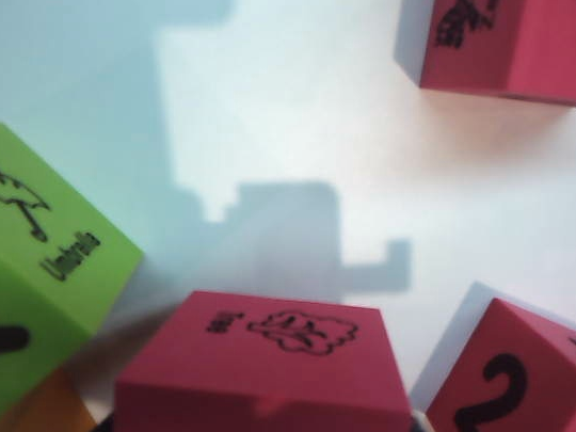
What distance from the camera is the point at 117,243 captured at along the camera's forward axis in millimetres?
136

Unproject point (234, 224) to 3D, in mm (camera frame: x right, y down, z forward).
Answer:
(-16, 3, 146)

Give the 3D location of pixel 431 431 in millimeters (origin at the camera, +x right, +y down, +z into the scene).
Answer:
(51, 77, 171)

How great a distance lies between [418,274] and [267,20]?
9.0cm

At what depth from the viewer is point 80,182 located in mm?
139

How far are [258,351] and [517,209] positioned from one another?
0.102 metres

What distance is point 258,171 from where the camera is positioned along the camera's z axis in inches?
5.61

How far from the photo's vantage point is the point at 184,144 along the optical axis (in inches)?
5.46

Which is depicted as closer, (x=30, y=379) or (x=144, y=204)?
(x=30, y=379)

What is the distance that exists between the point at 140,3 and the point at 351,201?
0.258 ft

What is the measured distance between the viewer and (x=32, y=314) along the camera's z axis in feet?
0.315

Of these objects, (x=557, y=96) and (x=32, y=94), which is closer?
(x=557, y=96)

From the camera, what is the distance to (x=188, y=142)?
13.9cm

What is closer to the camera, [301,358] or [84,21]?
[301,358]

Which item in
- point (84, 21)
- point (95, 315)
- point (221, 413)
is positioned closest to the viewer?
point (221, 413)

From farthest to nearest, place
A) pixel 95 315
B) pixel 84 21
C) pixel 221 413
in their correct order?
1. pixel 84 21
2. pixel 95 315
3. pixel 221 413

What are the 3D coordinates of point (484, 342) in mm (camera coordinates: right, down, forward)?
(64, 41, 155)

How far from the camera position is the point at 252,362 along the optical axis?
92 mm

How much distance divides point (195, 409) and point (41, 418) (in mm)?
79

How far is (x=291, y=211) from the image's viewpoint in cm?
14.7

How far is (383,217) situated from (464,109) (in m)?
0.040

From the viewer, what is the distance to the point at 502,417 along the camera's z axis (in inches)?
5.34
